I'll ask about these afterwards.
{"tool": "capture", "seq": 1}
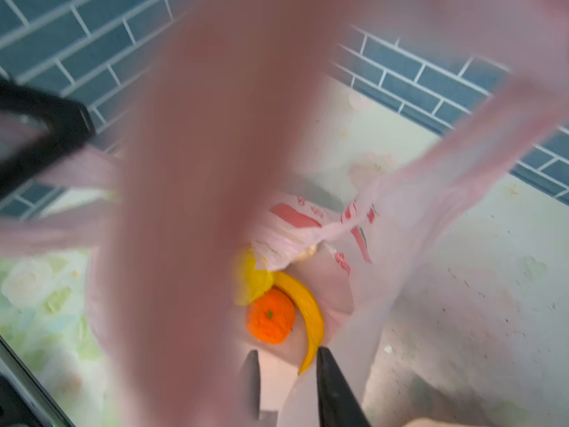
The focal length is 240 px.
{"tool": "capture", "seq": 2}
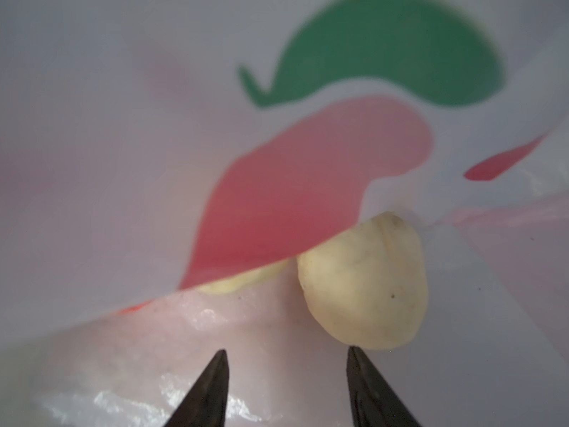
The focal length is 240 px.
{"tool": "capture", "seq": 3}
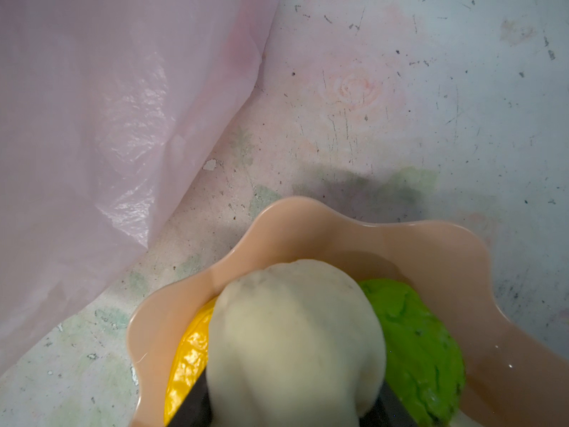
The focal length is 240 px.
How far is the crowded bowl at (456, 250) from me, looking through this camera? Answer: The crowded bowl at (456, 250) sits 0.134 m from the camera.
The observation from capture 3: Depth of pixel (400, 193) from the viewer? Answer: From where the picture was taken, pixel (400, 193) is about 0.202 m away.
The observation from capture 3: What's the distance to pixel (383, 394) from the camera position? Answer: Relative to the camera, pixel (383, 394) sits at a depth of 0.068 m.
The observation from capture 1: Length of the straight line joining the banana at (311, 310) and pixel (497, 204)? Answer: The real-world distance between the banana at (311, 310) and pixel (497, 204) is approximately 0.401 m.
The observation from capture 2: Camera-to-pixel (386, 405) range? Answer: The camera is separated from pixel (386, 405) by 0.064 m.
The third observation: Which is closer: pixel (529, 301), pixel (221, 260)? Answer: The nearer to the camera, of pixel (529, 301) and pixel (221, 260), is pixel (221, 260).
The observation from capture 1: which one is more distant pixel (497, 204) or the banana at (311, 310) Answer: From the camera's viewpoint, the farther of pixel (497, 204) and the banana at (311, 310) is pixel (497, 204).
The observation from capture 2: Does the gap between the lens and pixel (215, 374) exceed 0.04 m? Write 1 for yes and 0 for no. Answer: 1
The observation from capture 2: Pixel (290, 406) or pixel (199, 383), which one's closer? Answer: In the comparison between pixel (199, 383) and pixel (290, 406), the closer to the camera is pixel (199, 383).
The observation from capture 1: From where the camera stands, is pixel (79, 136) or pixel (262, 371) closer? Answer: Out of pixel (79, 136) and pixel (262, 371), closest to the camera is pixel (79, 136).
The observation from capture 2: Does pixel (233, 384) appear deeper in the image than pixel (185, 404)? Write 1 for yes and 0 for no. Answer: 1
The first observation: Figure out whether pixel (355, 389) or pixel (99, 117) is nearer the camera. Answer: Between pixel (99, 117) and pixel (355, 389), the one closer to the camera is pixel (355, 389).
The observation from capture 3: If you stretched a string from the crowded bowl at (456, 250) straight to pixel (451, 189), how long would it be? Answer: As the crow flies, the crowded bowl at (456, 250) to pixel (451, 189) is 0.089 m.
